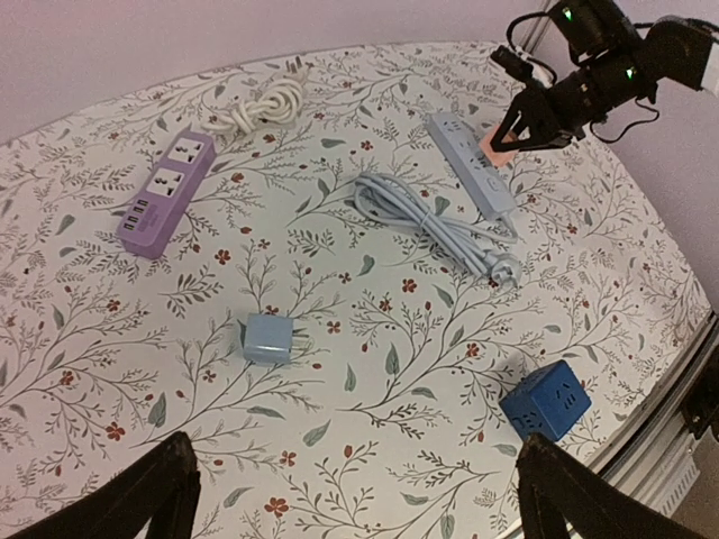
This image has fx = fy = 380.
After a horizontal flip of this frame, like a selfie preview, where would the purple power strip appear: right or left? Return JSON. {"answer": "right"}
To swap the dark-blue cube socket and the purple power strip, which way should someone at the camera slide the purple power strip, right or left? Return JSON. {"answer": "right"}
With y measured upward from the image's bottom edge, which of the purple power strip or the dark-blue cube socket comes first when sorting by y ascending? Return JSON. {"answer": "the dark-blue cube socket"}
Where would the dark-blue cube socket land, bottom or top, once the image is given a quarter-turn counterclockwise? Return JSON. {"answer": "top"}
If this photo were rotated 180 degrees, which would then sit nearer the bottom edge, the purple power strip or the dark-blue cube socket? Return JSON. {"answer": "the purple power strip"}
